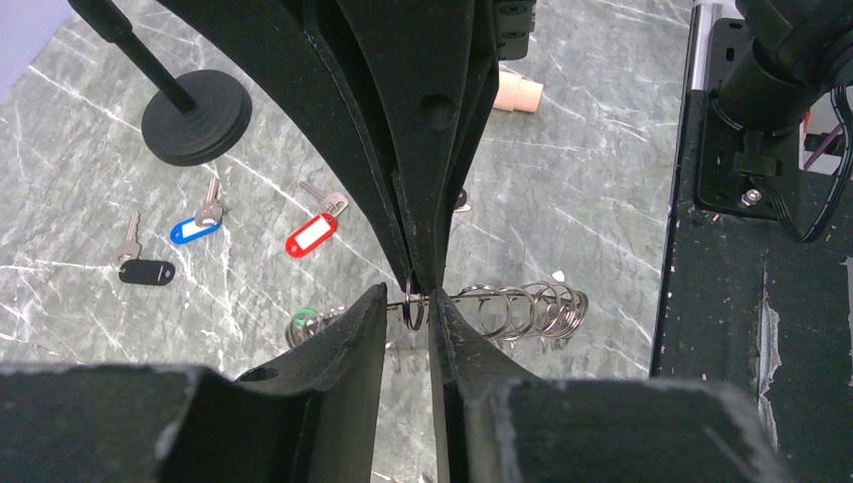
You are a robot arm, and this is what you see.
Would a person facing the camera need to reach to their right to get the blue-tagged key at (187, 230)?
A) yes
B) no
A
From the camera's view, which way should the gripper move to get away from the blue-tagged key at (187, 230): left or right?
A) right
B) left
A
